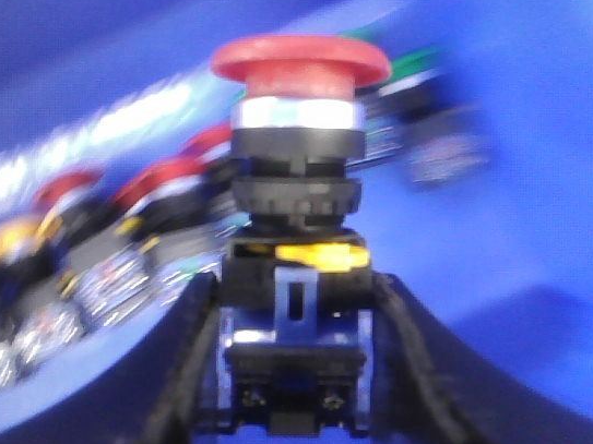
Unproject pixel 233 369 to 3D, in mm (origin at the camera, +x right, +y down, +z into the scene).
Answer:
(-12, 28, 106)

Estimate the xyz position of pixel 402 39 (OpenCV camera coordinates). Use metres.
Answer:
(0.067, -0.115, 0.333)

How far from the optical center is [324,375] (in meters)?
0.105

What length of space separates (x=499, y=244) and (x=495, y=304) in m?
0.035

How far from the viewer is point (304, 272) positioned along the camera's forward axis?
0.337ft

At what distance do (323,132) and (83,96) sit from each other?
28.9 centimetres

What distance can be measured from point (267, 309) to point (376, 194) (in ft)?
0.762

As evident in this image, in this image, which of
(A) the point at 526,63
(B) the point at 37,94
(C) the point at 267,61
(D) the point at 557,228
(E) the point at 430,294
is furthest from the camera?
(B) the point at 37,94

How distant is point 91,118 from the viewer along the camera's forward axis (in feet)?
1.127

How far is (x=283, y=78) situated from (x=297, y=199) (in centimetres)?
2.3

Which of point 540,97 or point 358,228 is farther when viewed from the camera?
point 358,228

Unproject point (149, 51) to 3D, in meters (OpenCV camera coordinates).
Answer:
(-0.097, -0.112, 0.346)

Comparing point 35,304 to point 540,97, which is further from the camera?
point 35,304

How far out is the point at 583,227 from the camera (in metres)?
0.250

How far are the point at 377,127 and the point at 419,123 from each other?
0.024 metres

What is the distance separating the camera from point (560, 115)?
225 millimetres

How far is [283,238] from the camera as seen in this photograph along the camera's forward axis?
105mm

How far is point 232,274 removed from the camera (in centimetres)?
10.7

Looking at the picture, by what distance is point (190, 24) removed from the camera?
34.7 centimetres

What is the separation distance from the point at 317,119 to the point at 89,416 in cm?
6.3

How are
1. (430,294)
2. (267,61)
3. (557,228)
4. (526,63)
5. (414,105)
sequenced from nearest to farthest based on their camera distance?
(267,61), (526,63), (557,228), (414,105), (430,294)

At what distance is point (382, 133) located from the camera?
30.4 cm

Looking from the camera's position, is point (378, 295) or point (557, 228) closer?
point (378, 295)
